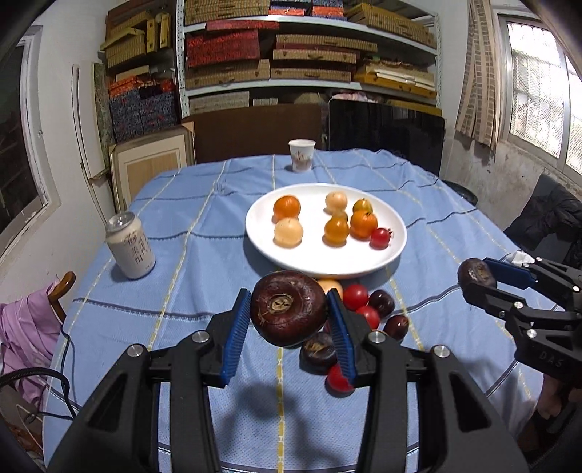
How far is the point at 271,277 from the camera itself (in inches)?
4.73

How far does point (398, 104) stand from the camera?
48.66 inches

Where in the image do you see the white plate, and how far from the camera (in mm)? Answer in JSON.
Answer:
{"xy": [395, 251], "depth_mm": 288}

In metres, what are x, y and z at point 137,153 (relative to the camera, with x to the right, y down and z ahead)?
(-0.982, -0.564, 1.142)

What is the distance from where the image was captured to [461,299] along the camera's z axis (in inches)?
9.40

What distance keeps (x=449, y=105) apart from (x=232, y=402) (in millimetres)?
2113

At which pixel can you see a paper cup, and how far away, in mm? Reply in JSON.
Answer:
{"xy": [301, 155], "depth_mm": 570}

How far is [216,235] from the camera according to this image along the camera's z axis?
0.37 m

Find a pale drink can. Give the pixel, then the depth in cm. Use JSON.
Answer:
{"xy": [130, 246], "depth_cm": 25.9}

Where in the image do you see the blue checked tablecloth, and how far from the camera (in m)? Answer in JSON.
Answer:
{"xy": [204, 262], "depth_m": 0.316}

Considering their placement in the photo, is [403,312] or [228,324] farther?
[403,312]

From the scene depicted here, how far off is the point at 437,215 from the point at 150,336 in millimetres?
566

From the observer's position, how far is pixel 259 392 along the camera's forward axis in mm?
174

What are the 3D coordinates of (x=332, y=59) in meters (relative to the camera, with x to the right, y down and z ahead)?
(0.280, -1.126, 1.044)

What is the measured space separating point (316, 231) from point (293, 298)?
261mm

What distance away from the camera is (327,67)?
1.12 meters

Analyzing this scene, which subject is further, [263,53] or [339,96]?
[339,96]

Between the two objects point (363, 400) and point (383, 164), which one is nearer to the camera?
point (363, 400)

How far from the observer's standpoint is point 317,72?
1122 millimetres

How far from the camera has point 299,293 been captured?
4.45 inches

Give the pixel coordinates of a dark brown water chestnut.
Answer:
[288,307]

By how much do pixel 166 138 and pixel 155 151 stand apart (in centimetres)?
10.7
